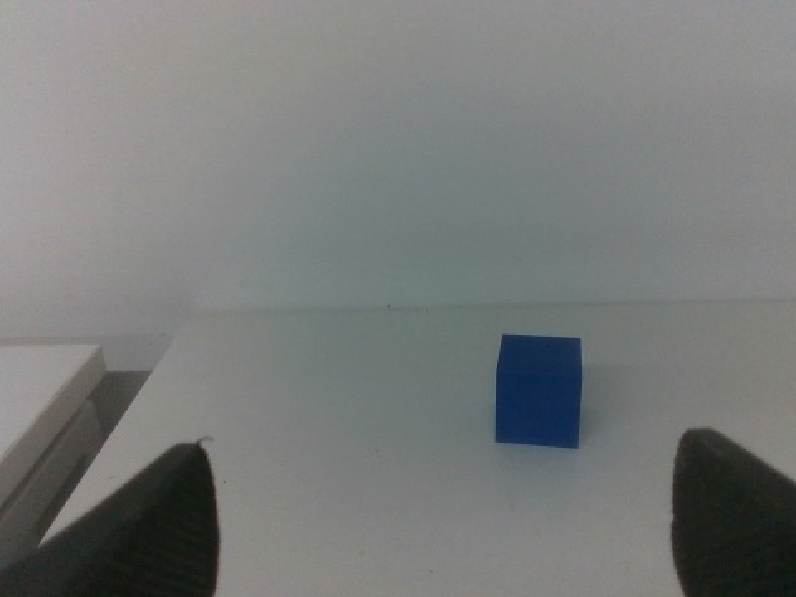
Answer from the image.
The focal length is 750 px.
Would the hand remain short of the blue cube following a 730 mm forward move along its axis? (Y/N)
Answer: N
State whether the blue cube appears left or right of the gripper.
Answer: right
